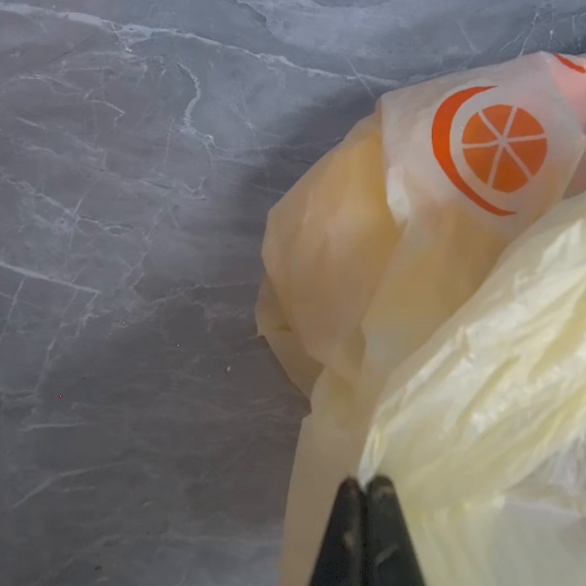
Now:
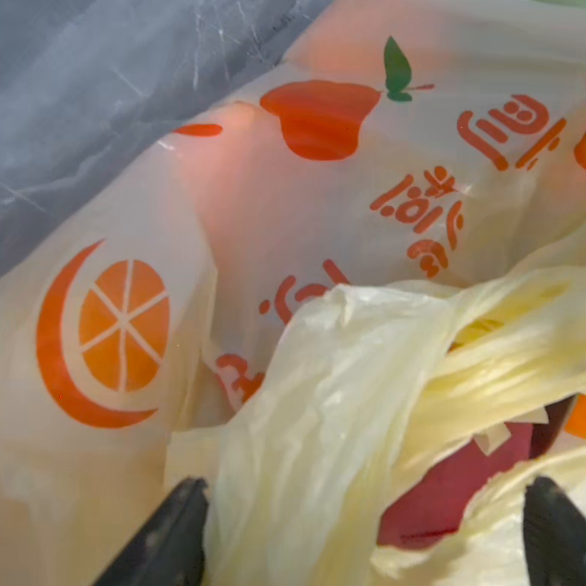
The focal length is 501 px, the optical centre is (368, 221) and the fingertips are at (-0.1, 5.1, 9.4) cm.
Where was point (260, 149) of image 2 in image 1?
out of view
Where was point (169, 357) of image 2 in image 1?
[539, 179]
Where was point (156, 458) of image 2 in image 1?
[506, 241]
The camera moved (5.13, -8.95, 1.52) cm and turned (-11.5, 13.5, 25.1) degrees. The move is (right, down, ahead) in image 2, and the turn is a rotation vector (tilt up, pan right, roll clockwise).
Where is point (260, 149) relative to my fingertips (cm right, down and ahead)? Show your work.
In image 1: out of view, so can't triangulate
Depth by eye ≈ 16.8 cm
Right of the camera = (x − centre x) × depth ÷ focal length = (260 − 368) × 16.8 ÷ 501 = -3.6 cm
Down from the camera = (y − centre y) × depth ÷ focal length = (149 − 221) × 16.8 ÷ 501 = -2.4 cm
Offset = (right, down, depth) − fingertips = (-3.6, -2.4, 16.8) − (-0.1, 5.1, 9.4) = (-3.5, -7.5, 7.4) cm
Between the fingers? no
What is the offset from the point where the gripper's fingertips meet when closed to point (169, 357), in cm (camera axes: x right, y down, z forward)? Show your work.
In image 1: (539, 179)
Lens distortion: small
Corrected for the turn = (539, 179) rotated by (11.5, -13.5, -25.1) degrees = (368, 37)
Disparity in y = 37 − 357 = -320 px
Pixels from centre = 37 − 221 = -184 px
Depth = (focal length × move down − pixels from centre × move ahead) ÷ disparity = (501 × (-8.95) − (-184) × 1.52) ÷ (-320) = (-4483.95 − (-279.68)) ÷ (-320) = -4204.27 ÷ (-320) = 13.1 cm
Right of the camera ≈ -5.2 cm
Down from the camera ≈ 3.3 cm
Offset = (right, down, depth) − fingertips = (-5.2, 3.3, 13.1) − (-0.1, 5.1, 9.4) = (-5.1, -1.8, 3.7) cm
Between the fingers? no
